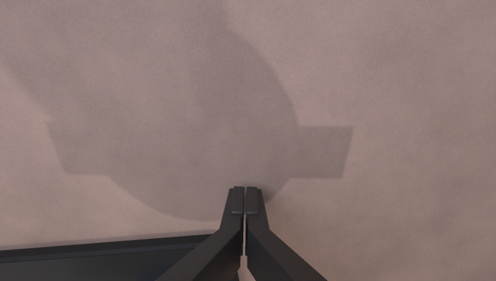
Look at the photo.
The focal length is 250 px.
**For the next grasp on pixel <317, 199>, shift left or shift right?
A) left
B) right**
B

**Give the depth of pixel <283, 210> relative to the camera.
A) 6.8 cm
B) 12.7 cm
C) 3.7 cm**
B

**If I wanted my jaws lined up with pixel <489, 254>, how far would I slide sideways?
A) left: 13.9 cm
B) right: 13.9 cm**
B

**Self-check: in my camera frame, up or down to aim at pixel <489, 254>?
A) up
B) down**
B

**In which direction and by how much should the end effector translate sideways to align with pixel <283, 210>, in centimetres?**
Right: 1.9 cm.

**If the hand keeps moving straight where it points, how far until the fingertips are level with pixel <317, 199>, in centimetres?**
0.7 cm.

